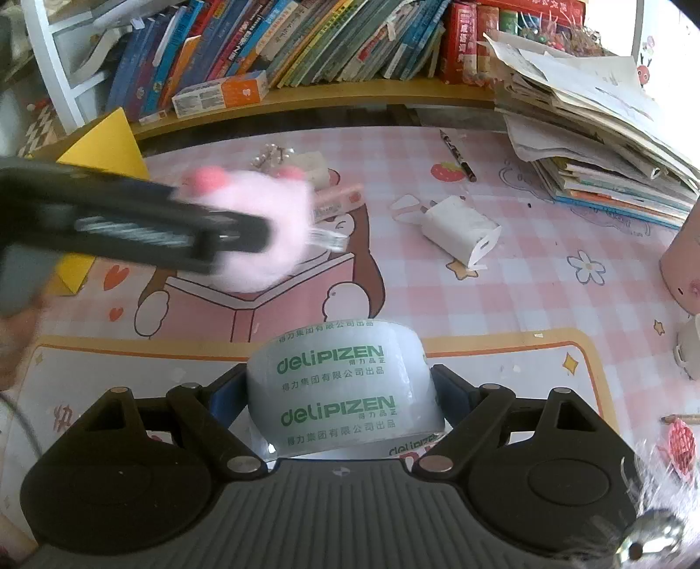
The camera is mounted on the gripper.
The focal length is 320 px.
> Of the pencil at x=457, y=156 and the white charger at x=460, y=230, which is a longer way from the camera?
The pencil is the more distant one.
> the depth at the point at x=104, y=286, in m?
It's 0.265 meters away.
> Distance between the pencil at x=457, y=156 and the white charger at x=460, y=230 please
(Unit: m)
Roughly 0.160 meters in a straight line.
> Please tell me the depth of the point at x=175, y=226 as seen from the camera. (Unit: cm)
Approximately 8.6 centimeters.
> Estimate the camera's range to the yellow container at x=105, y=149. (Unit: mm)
288 millimeters or so.
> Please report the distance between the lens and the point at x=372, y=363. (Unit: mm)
Around 99 millimeters.
